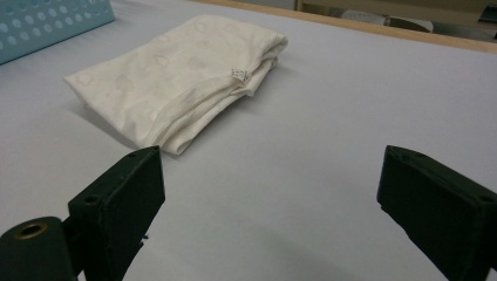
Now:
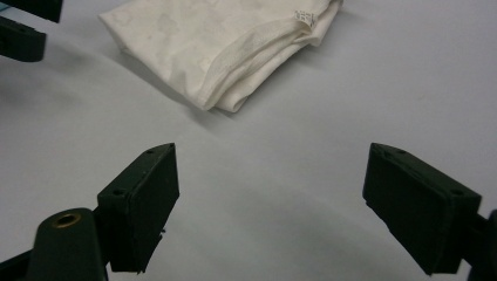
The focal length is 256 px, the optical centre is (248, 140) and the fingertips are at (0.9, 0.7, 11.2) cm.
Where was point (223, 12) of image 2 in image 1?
[172, 71]
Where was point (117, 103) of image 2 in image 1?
[76, 152]
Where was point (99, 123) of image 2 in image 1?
[56, 170]
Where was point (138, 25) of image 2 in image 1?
[98, 84]
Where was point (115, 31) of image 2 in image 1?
[78, 90]
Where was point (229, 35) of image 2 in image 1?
[176, 90]
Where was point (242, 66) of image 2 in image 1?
[184, 115]
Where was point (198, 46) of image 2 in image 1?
[150, 100]
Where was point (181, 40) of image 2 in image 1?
[135, 96]
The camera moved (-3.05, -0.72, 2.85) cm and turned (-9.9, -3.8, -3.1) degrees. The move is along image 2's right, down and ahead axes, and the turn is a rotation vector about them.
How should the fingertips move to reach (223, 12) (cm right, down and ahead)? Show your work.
In image 1: (172, 71)
Lens distortion: small
Corrected for the turn = (172, 71) rotated by (9.9, 3.8, 3.1) degrees = (191, 19)
Parallax in x = 191 - 223 = -32 px
Pixels from centre = 191 - 248 = -57 px
Depth = (focal length · move right - pixels from centre · move ahead) / parallax = (256 · (-3.05) - (-57) · 2.85) / (-32) = (-780.8 - (-162.45)) / (-32) = -618.35 / (-32) = 19.3 cm
Right of the camera = (x - centre x) · depth / focal length = (223 - 248) · 19.3 / 256 = -1.9 cm
Down from the camera = (y - centre y) · depth / focal length = (12 - 140) · 19.3 / 256 = -9.7 cm
Offset = (right, down, depth) - fingertips = (-1.9, -9.7, 19.3) - (0.9, 0.7, 11.2) = (-2.8, -10.4, 8.1) cm
Would the fingertips close on that exact spot? no
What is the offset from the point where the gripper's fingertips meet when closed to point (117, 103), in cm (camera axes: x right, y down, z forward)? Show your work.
In image 1: (76, 152)
Lens distortion: small, but the point shifts too little to triangulate reliably
Depth by eye ≈ 18.1 cm
Right of the camera = (x - centre x) · depth / focal length = (117 - 248) · 18.1 / 256 = -9.3 cm
Down from the camera = (y - centre y) · depth / focal length = (103 - 140) · 18.1 / 256 = -2.6 cm
Offset = (right, down, depth) - fingertips = (-9.3, -2.6, 18.1) - (0.9, 0.7, 11.2) = (-10.2, -3.3, 6.9) cm
Would the fingertips close on that exact spot? no
